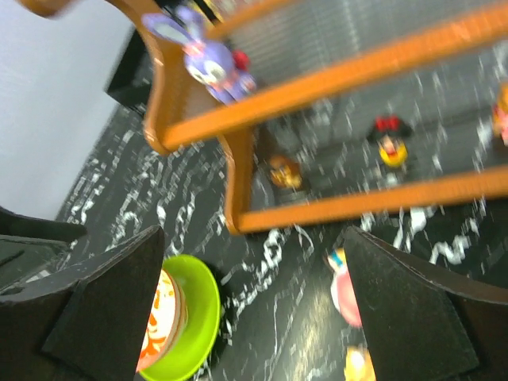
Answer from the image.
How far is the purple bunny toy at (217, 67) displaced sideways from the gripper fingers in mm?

left 27

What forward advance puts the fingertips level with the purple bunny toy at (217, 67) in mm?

137

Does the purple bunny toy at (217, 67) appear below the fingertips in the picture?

no

